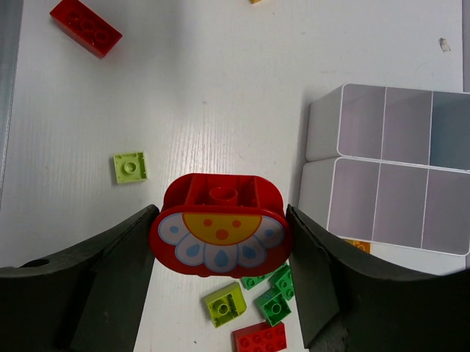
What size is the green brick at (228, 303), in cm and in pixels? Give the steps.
True span ~ 4.3 cm
Edge pixels: (209, 312), (243, 297)
Apparent span = sqrt((243 - 209)**2 + (312 - 297)**2) = 37 px
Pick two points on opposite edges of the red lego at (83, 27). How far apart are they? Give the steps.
True span ~ 3.5 cm
Edge pixels: (74, 39), (94, 14)
Apparent span = sqrt((94 - 74)**2 + (39 - 14)**2) = 32 px
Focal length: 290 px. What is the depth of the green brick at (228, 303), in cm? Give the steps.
Depth = focal length * true span / apparent span = 290 * 4.3 / 37 = 33.7 cm
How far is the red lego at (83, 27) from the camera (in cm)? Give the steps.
Depth = focal length * true span / apparent span = 290 * 3.5 / 32 = 31.7 cm
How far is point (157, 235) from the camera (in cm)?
12.3
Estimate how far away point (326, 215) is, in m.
0.337
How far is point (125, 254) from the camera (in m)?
0.100
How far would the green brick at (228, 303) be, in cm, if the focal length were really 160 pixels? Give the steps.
Depth = focal length * true span / apparent span = 160 * 4.3 / 37 = 18.6 cm
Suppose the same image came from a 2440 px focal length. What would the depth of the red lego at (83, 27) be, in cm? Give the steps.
Depth = focal length * true span / apparent span = 2440 * 3.5 / 32 = 266.9 cm
